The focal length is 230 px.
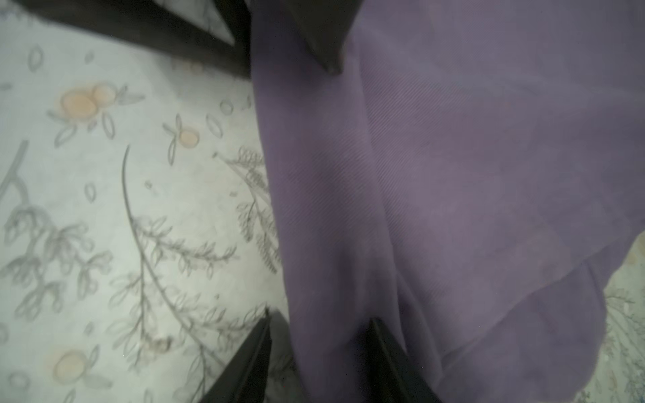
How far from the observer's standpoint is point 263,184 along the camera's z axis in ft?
0.362

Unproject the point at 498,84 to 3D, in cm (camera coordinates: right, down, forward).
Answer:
(10.0, -6.1, 12.7)

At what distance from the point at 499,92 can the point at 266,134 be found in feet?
0.424

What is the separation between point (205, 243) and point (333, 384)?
7.9 cm

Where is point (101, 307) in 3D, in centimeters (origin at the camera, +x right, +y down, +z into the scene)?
(-8.2, 3.7, 8.5)

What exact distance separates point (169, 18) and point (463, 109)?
0.128 meters

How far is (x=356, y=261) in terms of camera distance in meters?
0.102

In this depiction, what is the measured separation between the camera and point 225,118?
0.364 ft

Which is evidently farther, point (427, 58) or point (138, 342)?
point (427, 58)

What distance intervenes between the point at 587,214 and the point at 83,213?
245mm

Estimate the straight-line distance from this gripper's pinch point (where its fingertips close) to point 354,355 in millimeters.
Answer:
19

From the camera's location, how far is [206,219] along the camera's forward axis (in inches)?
3.95

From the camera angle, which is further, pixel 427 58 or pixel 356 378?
pixel 427 58

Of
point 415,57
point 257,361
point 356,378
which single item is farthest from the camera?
point 415,57

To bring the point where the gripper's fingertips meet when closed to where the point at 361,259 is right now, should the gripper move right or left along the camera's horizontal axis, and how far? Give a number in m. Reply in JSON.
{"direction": "right", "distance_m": 0.019}

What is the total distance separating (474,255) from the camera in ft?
0.356

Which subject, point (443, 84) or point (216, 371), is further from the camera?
point (443, 84)

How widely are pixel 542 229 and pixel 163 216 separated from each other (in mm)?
185

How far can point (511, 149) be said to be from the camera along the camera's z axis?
0.400 feet

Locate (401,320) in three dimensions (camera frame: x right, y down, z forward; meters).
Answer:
(0.039, 0.052, 0.107)

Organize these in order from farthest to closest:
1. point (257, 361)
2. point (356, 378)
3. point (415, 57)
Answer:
1. point (415, 57)
2. point (356, 378)
3. point (257, 361)

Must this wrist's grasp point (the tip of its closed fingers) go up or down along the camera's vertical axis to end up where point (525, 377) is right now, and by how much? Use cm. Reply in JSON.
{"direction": "down", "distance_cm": 2.7}

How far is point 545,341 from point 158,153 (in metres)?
0.201

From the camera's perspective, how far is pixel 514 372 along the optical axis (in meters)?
0.107

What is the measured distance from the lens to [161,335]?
89 mm

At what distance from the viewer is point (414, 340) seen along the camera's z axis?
0.106 metres

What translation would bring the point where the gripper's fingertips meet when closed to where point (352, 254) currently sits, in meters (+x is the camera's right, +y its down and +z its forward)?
(0.014, -0.028, 0.008)
